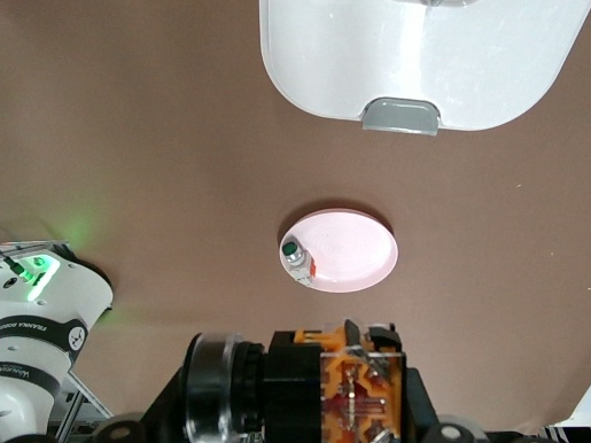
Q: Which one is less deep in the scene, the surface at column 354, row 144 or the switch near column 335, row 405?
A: The switch near column 335, row 405.
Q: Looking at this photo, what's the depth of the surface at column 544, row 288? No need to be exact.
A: 73 centimetres.
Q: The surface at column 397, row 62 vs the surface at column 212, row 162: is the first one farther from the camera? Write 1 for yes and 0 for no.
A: 0
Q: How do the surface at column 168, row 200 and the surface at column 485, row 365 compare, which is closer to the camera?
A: The surface at column 168, row 200.
